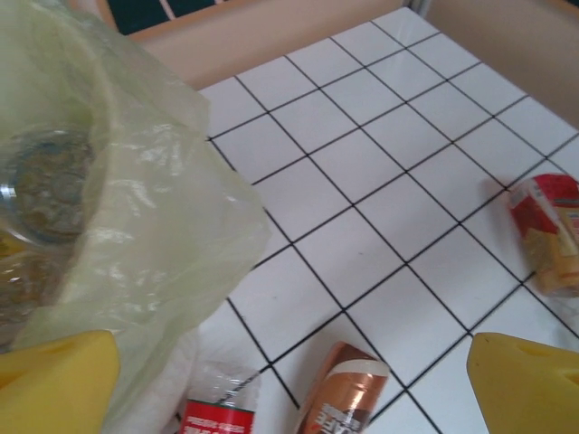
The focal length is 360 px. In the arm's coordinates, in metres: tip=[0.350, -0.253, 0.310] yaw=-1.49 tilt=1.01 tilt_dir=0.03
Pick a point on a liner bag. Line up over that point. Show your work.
Liner bag: pixel (136, 226)
Going straight down, the gripper lands at: (268, 413)
Offset right in the image ≈ -0.051 m
Offset up in the image ≈ 0.038 m
Image right, in the arm's axes = (cos(yaw), sin(yaw)) = (cos(-1.49), sin(-1.49)) = (0.081, -0.997)
Image up, in the arm's axes = (-sin(yaw), cos(yaw)) = (0.997, 0.081)
Move = offset right · image right + offset up · image up = -0.051 · (0.081, -0.997) + 0.038 · (0.997, 0.081) = (0.034, 0.054) m
New position = tip + move = (0.350, -0.253) + (0.034, 0.054) = (0.384, -0.199) m
Distance to move = √(0.034² + 0.054²) = 0.064 m
Lined up before moving (within 0.02 m)? 0.064 ≥ 0.02, so no
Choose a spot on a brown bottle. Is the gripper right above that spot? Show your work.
Brown bottle: pixel (348, 393)
Going straight down, the gripper lands at: (268, 413)
Offset right in the image ≈ 0.067 m
Offset up in the image ≈ 0.012 m
Image right, in the arm's axes = (cos(yaw), sin(yaw)) = (cos(-1.49), sin(-1.49)) = (0.081, -0.997)
Image up, in the arm's axes = (-sin(yaw), cos(yaw)) = (0.997, 0.081)
Move = offset right · image right + offset up · image up = 0.067 · (0.081, -0.997) + 0.012 · (0.997, 0.081) = (0.017, -0.066) m
New position = tip + move = (0.350, -0.253) + (0.017, -0.066) = (0.367, -0.319) m
Distance to move = √(0.017² + (-0.066)²) = 0.068 m
Lined up (within 0.02 m)? 0.068 ≥ 0.02, so no
